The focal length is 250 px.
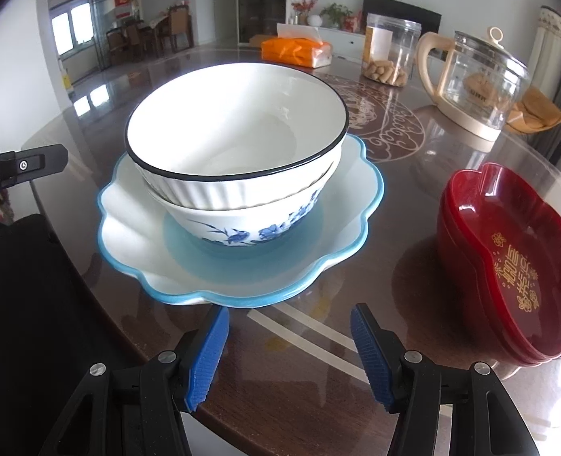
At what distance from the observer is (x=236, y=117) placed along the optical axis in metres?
0.15

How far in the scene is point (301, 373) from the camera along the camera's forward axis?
0.383 feet

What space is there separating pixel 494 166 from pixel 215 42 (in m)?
4.78

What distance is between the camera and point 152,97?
11.3 cm

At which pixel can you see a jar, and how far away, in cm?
(387, 51), 37.7 cm

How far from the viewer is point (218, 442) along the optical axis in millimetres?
96

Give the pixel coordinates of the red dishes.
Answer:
(521, 266)

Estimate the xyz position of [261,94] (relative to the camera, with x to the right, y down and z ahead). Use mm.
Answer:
(-12, -86, 145)

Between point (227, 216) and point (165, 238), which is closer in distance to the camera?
point (227, 216)

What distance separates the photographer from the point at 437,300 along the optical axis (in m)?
0.14

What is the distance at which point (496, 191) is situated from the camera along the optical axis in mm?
165

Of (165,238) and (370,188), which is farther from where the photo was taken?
(165,238)

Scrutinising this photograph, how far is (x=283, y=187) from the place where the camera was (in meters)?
0.09

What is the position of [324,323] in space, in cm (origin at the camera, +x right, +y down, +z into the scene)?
(2.5, 5.5, 13.5)

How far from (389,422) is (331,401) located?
0.04m

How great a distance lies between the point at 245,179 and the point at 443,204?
129 mm

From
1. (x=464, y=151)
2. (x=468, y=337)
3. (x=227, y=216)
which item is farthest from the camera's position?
(x=464, y=151)

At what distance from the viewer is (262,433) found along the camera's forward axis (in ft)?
0.31

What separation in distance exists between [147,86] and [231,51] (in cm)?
30.8
